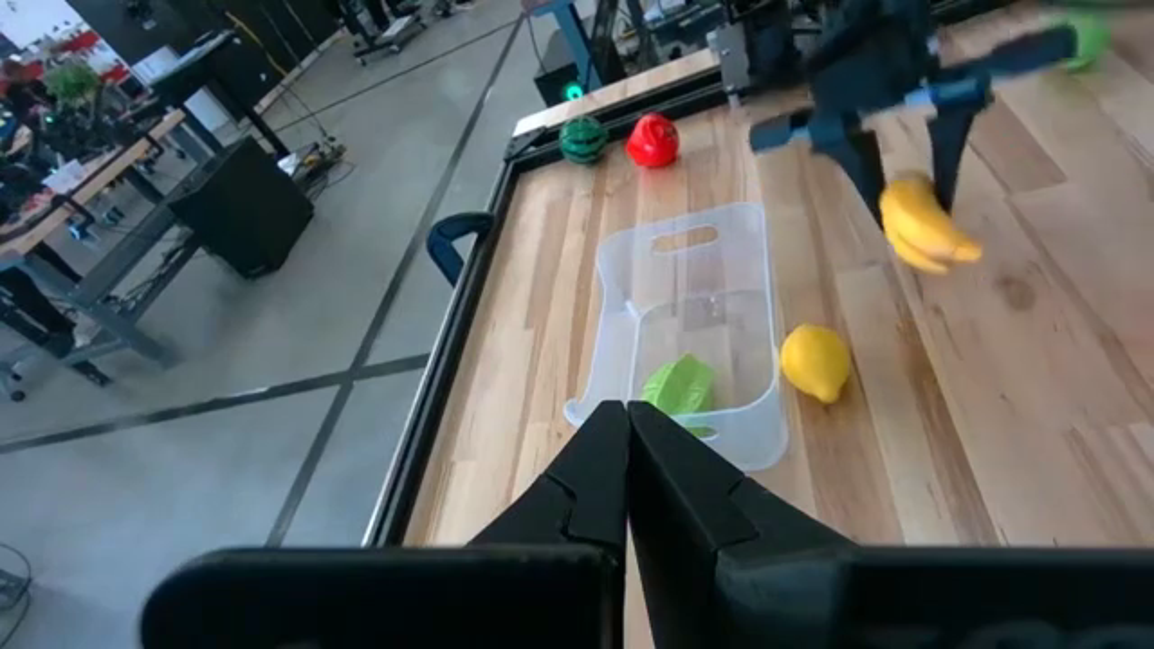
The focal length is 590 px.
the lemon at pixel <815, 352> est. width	1.9 inches.
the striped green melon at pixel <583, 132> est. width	2.4 inches.
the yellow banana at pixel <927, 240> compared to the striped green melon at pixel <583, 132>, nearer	The yellow banana.
